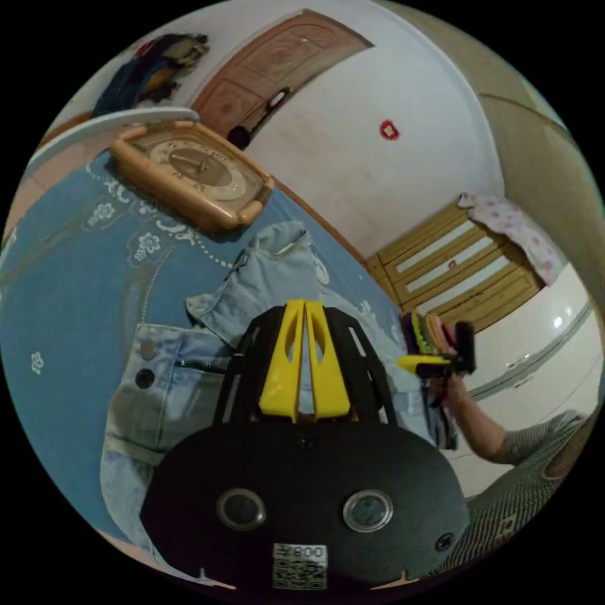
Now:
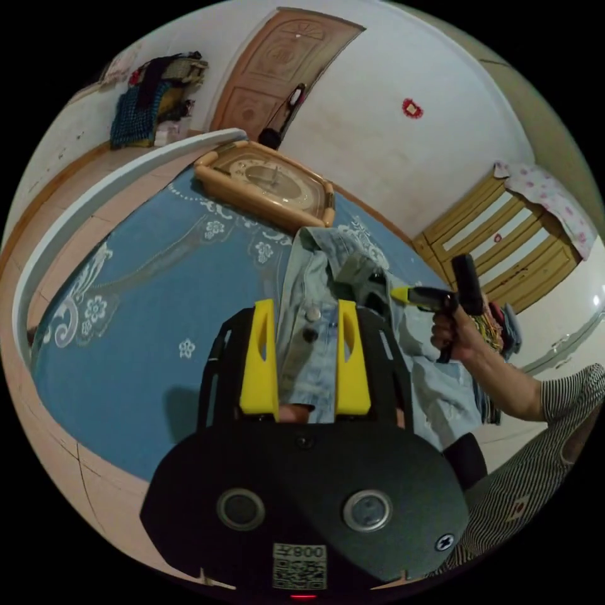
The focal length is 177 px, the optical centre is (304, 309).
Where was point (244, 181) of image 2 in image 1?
[162, 161]
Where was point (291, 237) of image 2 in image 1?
[194, 231]
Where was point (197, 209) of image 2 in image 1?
[97, 189]
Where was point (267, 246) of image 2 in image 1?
[155, 238]
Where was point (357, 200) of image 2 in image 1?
[315, 213]
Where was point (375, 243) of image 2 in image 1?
[316, 253]
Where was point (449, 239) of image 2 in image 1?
[403, 261]
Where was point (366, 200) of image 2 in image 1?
[324, 215]
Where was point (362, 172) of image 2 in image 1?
[324, 186]
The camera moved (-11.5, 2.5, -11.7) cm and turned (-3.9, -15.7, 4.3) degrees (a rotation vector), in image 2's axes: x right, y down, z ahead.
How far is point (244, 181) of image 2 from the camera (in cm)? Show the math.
In image 1: (162, 161)
Lens distortion: too large to triangulate
Depth by eye: about 43.5 cm
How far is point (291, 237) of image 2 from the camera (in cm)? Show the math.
In image 1: (194, 231)
Lens distortion: too large to triangulate
Depth by eye: about 47.0 cm
